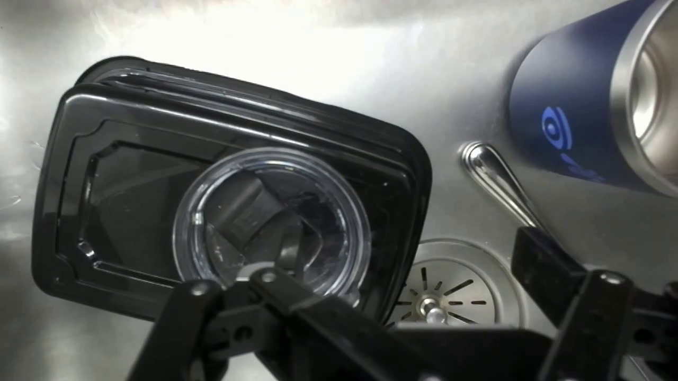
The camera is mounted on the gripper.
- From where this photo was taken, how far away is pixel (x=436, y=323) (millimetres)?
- 254mm from the camera.
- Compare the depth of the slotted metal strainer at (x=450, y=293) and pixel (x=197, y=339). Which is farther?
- The slotted metal strainer at (x=450, y=293), it's more distant.
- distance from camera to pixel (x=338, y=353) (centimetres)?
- Roughly 8.2cm.
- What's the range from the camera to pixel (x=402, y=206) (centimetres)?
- Its depth is about 19.2cm.
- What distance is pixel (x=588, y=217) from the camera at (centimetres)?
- 24.5cm or so.
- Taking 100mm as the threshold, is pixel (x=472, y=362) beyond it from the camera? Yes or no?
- no
